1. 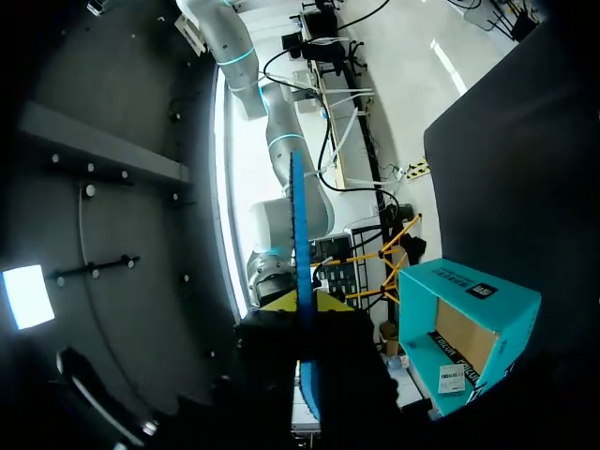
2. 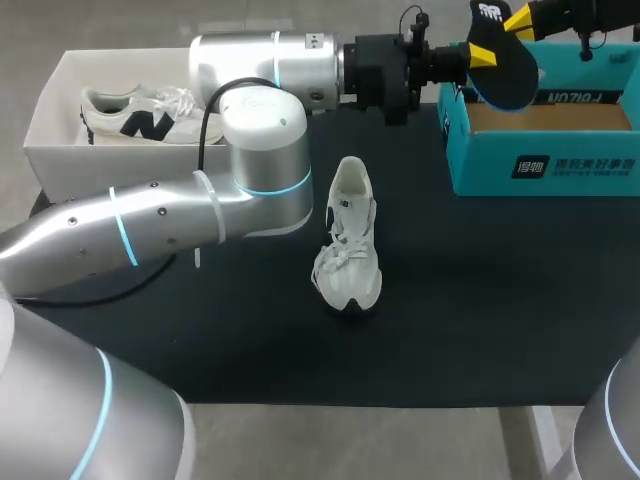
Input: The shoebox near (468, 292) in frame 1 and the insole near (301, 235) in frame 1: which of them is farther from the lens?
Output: the shoebox
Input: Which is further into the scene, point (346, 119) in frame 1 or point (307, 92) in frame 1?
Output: point (346, 119) in frame 1
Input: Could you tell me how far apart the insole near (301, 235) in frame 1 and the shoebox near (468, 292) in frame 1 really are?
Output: about 0.37 m
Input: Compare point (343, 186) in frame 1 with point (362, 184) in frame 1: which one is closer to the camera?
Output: point (343, 186) in frame 1
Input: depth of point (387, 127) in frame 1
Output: about 2.29 m
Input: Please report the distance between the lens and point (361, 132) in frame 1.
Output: about 3.07 m
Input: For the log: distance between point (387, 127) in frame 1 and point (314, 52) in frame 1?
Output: about 1.55 m
